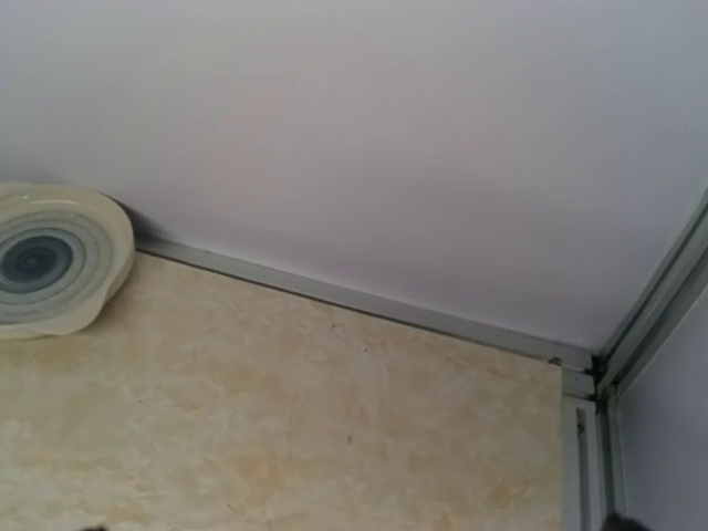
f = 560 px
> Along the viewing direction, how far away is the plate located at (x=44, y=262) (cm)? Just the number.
46.3
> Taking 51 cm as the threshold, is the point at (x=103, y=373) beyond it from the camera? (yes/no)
no
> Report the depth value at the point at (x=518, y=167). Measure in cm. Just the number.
41.0
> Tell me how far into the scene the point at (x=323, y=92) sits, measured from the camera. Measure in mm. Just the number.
408
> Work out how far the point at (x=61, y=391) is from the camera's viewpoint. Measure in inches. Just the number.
15.3
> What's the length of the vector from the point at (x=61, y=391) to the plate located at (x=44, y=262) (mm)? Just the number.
134
